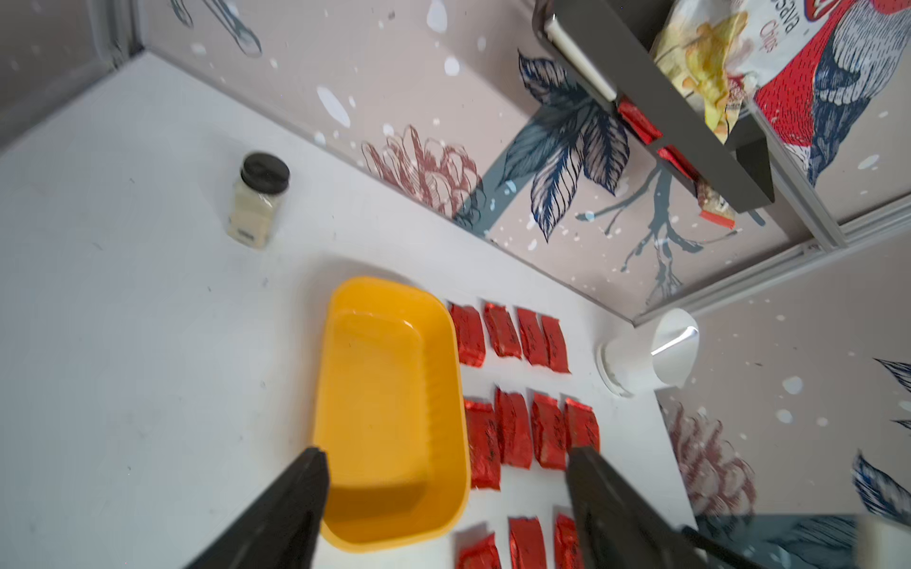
What's the span of the spice jar along its longest direction?
[A] 20.1 cm
[B] 10.6 cm
[C] 5.6 cm
B
How far apart are the spice jar near (261, 186) and the shallow yellow-orange plastic storage box near (390, 409) in real space, point to point?
[A] 42.6 cm
[B] 26.8 cm
[C] 16.8 cm
B
